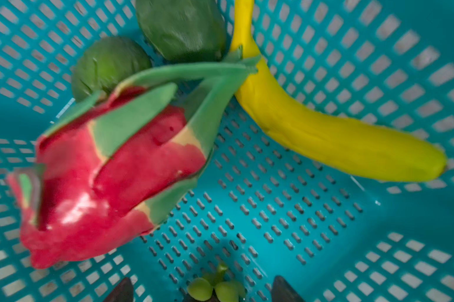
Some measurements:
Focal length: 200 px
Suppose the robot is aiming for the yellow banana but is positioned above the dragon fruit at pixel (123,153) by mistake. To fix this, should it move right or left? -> right
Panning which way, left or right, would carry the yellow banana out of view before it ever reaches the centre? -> left
